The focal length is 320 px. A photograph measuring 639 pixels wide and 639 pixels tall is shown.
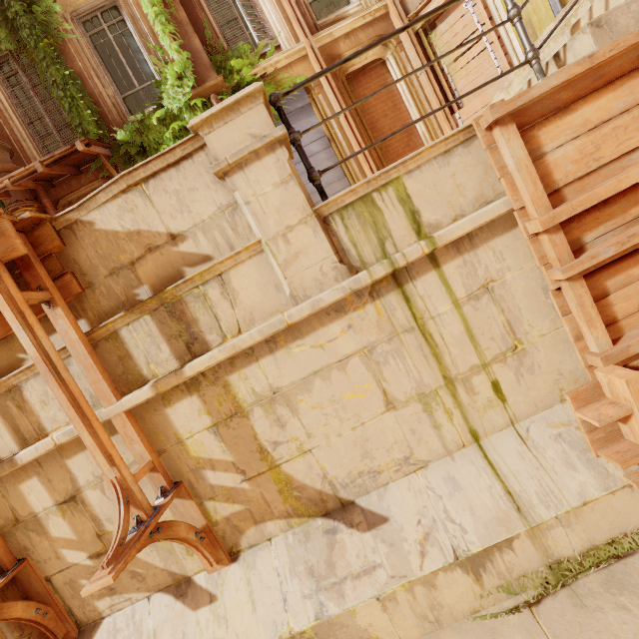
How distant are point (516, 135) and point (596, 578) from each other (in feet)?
11.2

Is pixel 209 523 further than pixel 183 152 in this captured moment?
Yes

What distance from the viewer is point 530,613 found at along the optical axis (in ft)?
8.01

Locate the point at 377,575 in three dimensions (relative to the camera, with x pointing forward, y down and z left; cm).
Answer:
(268, 214, -49)

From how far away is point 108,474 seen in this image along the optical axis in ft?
8.09

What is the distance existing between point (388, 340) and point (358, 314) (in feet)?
1.17

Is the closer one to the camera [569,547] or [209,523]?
[569,547]

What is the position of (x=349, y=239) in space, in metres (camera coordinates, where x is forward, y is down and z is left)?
(2.72, -0.68, -0.26)

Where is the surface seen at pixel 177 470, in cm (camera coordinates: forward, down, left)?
(298, 141, 133)

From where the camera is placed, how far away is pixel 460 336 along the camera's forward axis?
279 cm

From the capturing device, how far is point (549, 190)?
2482mm

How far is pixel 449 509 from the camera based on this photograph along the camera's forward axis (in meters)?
2.73

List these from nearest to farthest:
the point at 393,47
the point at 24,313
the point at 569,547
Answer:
the point at 24,313, the point at 569,547, the point at 393,47

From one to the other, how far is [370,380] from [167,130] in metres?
7.70

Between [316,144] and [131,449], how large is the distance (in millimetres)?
7750

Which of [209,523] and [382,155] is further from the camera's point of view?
[382,155]

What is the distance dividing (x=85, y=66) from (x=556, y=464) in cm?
1134

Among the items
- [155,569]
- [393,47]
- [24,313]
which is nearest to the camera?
[24,313]

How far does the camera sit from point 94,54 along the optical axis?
770cm

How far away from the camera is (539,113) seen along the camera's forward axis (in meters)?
2.44

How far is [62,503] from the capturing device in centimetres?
305

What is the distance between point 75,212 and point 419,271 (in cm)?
302

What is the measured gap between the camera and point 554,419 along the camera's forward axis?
9.16ft
